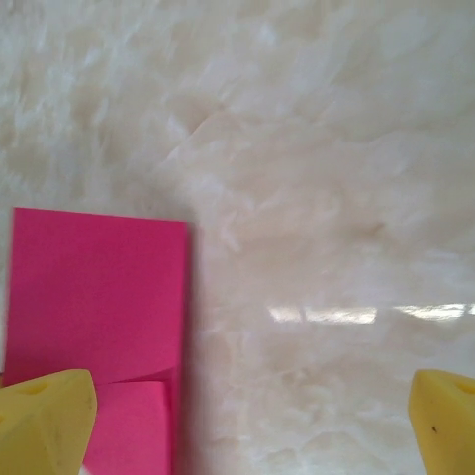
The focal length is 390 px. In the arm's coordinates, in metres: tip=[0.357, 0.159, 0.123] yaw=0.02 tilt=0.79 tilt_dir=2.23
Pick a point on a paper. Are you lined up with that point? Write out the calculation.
Paper: pixel (97, 282)
Going straight down, the gripper lands at: (371, 345)
Gap right in the picture ≈ -0.123 m
Gap up in the picture ≈ 0.031 m
Picture right, in the arm's axes = (cos(yaw), sin(yaw)) = (cos(0.02), sin(0.02)) = (1.000, 0.020)
Picture up, in the arm's axes = (-sin(yaw), cos(yaw)) = (-0.020, 1.000)
Move = gap right * picture right + gap up * picture up = -0.123 * (1.000, 0.020) + 0.031 * (-0.020, 1.000) = (-0.124, 0.029) m
Goal = tip + move = (0.357, 0.159) + (-0.124, 0.029) = (0.233, 0.188) m
Length of the move = sqrt((-0.124)^2 + 0.029^2) = 0.127 m
Lined up (within 0.02 m)? 0.127 >= 0.02, so no
